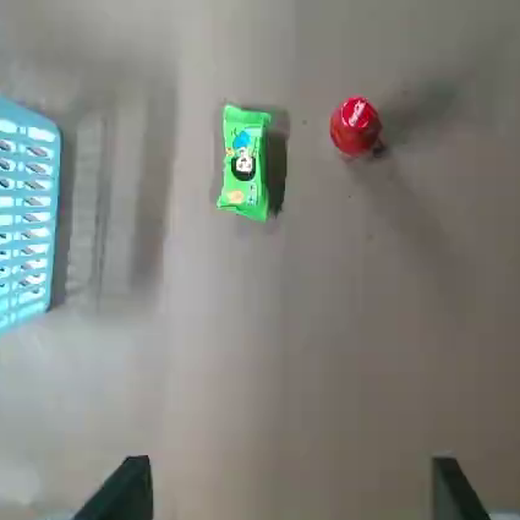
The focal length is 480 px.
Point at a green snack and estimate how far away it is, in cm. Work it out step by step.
Location: (244, 192)
Edge pixels: (242, 214), (249, 112)
Apparent span = √((249 − 242)² + (214 − 112)²) = 102 px
True span ≈ 11.7 cm
Depth = focal length × true span ÷ apparent span = 480 × 11.7 ÷ 102 = 55.1 cm
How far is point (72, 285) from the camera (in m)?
0.62
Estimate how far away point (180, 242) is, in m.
0.60
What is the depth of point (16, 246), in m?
0.52
